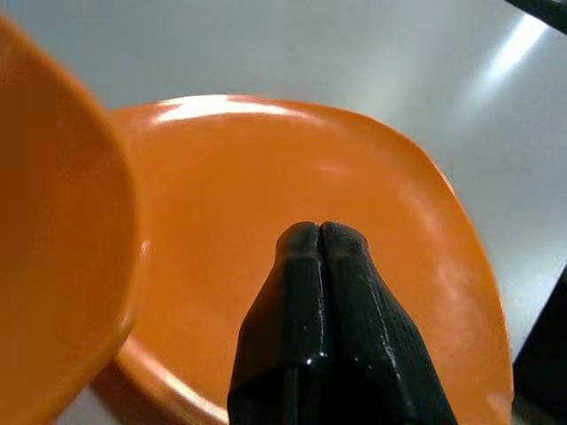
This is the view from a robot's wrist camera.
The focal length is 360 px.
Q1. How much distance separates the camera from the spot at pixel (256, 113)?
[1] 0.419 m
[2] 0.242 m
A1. 2

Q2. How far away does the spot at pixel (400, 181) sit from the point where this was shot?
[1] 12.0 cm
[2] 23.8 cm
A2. 2

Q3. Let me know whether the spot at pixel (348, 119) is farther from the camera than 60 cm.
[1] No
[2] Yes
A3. 1

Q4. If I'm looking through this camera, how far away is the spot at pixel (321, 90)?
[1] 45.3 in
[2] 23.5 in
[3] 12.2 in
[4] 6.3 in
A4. 3

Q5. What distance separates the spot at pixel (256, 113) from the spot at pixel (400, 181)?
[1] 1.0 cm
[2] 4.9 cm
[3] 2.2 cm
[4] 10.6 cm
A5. 4

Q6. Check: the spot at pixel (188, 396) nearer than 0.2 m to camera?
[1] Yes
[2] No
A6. 1

